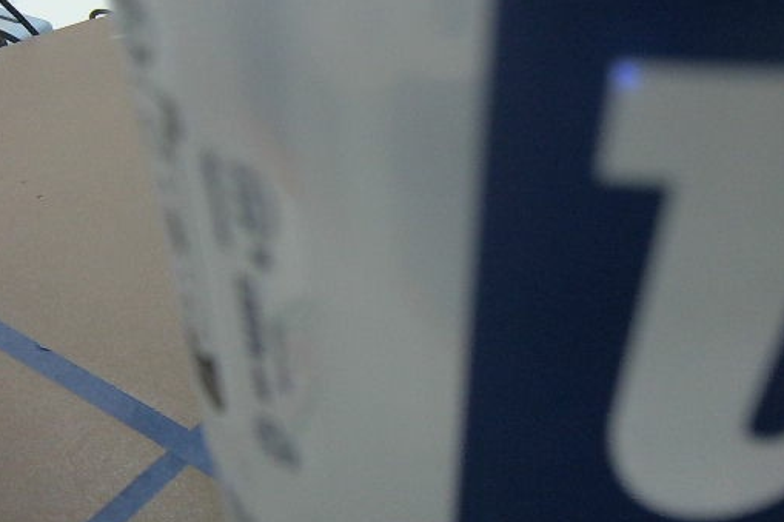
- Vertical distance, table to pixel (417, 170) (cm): 14.7
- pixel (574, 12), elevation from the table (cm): 18.1
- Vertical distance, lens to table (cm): 20.4
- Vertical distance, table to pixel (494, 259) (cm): 14.0
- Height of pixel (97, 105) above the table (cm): 0.0
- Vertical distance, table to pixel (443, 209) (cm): 14.4
